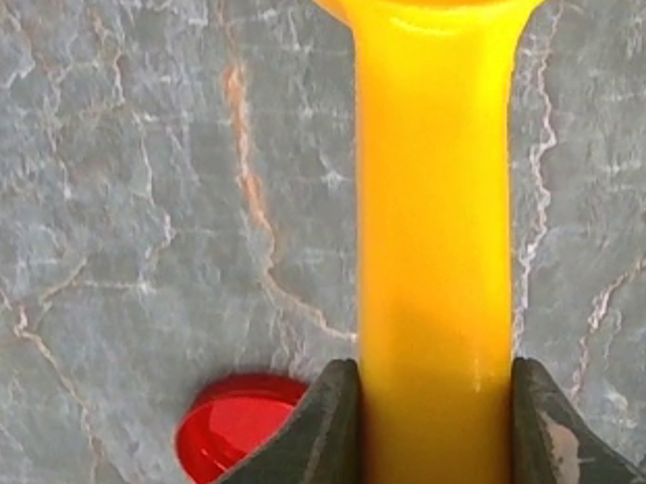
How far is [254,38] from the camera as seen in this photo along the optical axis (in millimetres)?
239

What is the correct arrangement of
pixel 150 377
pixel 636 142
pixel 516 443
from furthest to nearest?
pixel 150 377, pixel 636 142, pixel 516 443

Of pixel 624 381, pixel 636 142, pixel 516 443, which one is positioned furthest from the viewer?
pixel 624 381

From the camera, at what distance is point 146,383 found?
329mm

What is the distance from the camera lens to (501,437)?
125 millimetres

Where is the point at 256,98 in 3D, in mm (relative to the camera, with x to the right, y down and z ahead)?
(-17, -39, 250)

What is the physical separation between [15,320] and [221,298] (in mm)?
76

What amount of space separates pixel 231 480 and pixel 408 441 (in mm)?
36

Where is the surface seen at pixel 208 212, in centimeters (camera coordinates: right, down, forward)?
(-3.3, -0.9, 27.7)

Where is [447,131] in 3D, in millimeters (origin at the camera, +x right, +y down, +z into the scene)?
(18, -16, 127)

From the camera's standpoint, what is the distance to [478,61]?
0.13 meters

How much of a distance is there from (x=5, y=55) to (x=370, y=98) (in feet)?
0.53

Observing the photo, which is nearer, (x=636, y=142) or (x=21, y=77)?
(x=636, y=142)

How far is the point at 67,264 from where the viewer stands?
0.988ft

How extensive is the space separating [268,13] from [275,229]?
6.8cm

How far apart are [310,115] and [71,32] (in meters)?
0.07

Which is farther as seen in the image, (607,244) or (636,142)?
(607,244)

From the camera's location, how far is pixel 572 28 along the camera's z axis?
0.22 m

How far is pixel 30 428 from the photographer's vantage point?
35.6 centimetres

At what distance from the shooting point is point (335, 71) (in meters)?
0.24

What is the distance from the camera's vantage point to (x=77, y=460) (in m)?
0.36

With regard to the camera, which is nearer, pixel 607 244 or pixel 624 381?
pixel 607 244

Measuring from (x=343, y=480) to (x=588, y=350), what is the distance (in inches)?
7.67
